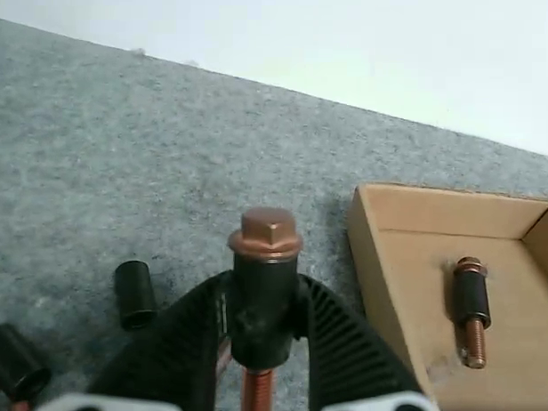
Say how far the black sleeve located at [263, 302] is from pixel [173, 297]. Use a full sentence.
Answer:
Going straight from the black sleeve located at [263, 302] to pixel [173, 297] covers 13.5 centimetres.
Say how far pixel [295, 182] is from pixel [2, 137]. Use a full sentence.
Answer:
Going straight from pixel [295, 182] to pixel [2, 137] covers 22.6 centimetres.
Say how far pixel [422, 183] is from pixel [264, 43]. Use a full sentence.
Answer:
Going straight from pixel [422, 183] to pixel [264, 43] covers 21.7 centimetres.
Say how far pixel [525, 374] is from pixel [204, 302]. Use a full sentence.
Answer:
Going straight from pixel [525, 374] to pixel [204, 302] covers 21.0 centimetres.
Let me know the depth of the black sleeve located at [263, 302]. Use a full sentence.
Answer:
The estimated depth of the black sleeve located at [263, 302] from the camera is 10.7 centimetres.
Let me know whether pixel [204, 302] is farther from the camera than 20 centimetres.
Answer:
No.
